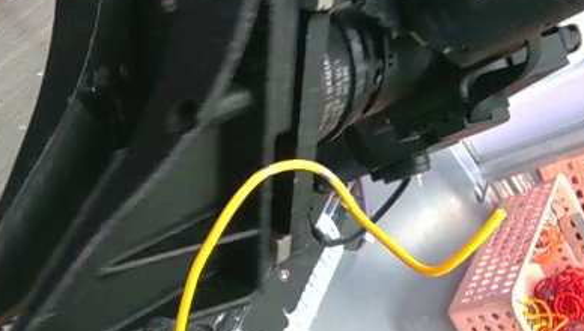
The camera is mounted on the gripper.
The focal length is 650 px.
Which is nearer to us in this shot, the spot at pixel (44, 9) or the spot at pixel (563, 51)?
spot at pixel (563, 51)
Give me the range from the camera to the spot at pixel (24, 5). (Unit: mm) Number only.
469
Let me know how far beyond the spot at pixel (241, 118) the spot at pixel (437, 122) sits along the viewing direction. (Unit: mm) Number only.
120
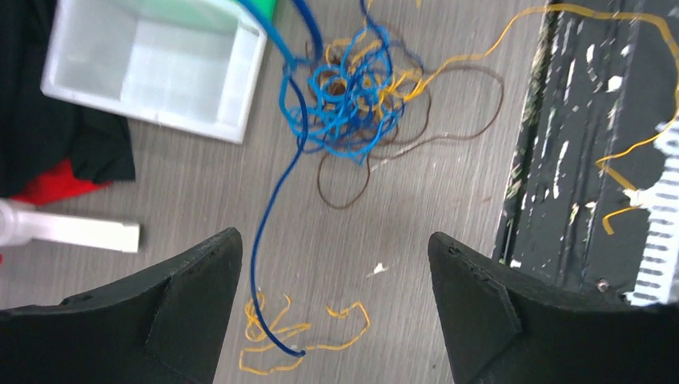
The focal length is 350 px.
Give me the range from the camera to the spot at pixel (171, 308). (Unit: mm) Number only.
87
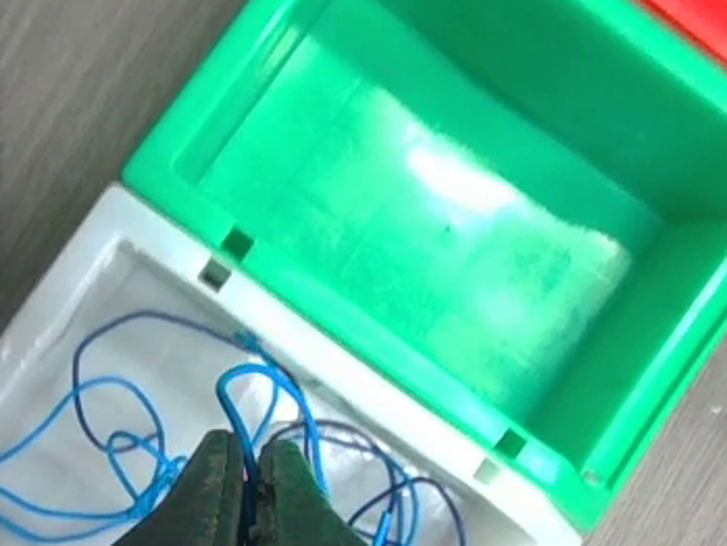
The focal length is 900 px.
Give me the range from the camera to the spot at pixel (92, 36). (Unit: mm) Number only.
302
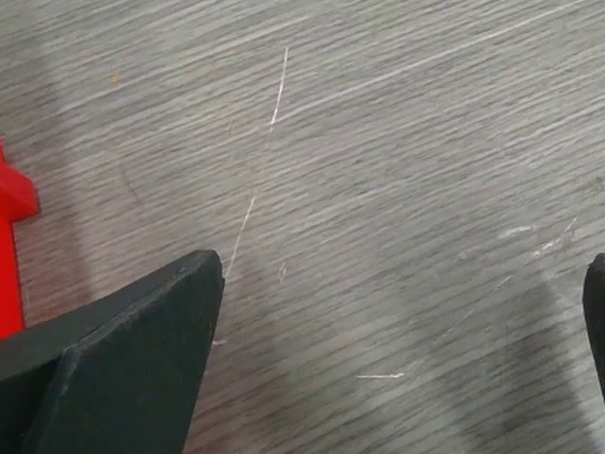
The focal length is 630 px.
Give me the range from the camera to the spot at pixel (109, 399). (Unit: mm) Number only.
104
